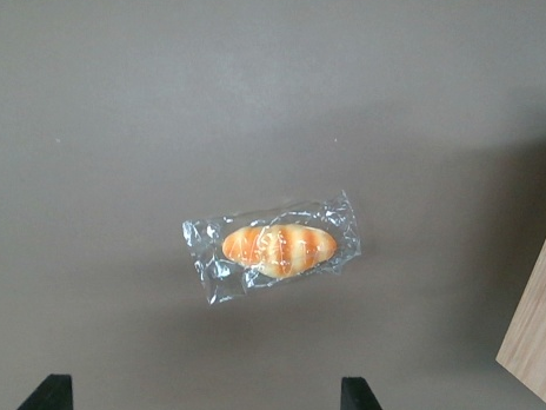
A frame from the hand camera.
**Question:** how far away is the point at <483, 355> from the camera in this shot
**Answer:** 579 mm.

**Question:** The roll at <278, 250> — depth?
**Answer:** 519 mm.

**Question:** Could you estimate how far the point at <299, 390> is from the camera?
**Answer:** 562 mm.

